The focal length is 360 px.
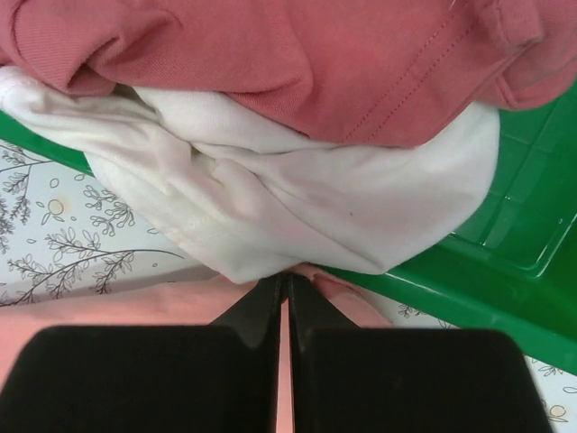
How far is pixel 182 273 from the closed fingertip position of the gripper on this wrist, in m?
0.076

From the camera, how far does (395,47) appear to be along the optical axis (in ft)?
0.380

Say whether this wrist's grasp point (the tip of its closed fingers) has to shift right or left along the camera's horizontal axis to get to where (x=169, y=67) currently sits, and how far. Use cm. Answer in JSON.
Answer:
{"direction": "left", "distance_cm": 3.7}

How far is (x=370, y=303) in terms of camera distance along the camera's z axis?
0.614 ft

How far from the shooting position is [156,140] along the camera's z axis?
119mm

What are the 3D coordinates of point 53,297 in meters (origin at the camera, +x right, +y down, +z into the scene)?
(-0.142, 0.046, 0.211)

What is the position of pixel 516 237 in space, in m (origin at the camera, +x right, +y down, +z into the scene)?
(0.109, 0.008, 0.168)

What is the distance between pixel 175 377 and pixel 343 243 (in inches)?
3.34

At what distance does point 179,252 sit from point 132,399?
17.1cm

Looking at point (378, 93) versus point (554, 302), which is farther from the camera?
point (554, 302)

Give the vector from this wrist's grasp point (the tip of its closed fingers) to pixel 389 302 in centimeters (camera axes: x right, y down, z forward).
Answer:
(5.4, 2.4, 3.6)

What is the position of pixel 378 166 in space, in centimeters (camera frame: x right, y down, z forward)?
(3.4, -2.0, 13.3)

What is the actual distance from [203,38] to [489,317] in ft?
0.430

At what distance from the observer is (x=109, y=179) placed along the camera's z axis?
0.118 m

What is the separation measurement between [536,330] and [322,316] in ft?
0.267

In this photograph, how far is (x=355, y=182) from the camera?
0.430 ft

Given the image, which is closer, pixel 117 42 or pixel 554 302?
pixel 117 42

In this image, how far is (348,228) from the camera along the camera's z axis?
11.1 cm

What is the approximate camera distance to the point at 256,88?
0.391ft

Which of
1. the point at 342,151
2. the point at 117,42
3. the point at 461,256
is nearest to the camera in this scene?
the point at 117,42

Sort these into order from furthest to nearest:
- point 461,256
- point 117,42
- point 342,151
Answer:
1. point 461,256
2. point 342,151
3. point 117,42

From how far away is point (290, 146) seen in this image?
0.123 metres

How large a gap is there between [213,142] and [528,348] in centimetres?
12.8

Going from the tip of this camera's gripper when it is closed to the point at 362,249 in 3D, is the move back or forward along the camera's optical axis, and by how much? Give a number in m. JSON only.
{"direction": "back", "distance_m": 0.039}

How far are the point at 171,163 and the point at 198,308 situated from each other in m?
0.083

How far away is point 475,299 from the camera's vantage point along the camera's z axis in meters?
0.119

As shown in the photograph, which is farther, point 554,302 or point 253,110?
point 554,302
